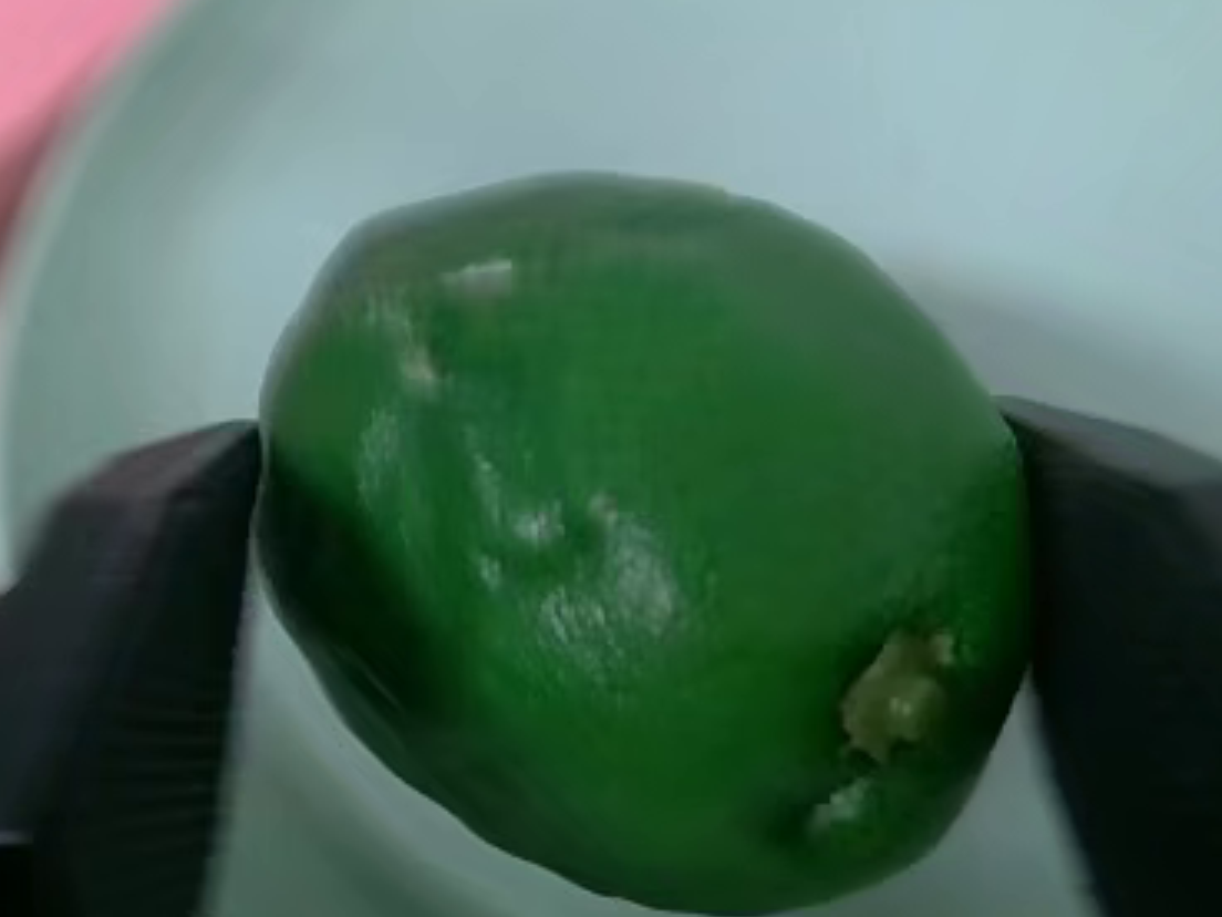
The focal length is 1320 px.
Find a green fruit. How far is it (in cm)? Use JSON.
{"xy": [645, 526], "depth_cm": 8.1}
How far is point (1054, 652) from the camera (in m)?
0.088
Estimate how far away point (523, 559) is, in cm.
8.4
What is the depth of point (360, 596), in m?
0.093
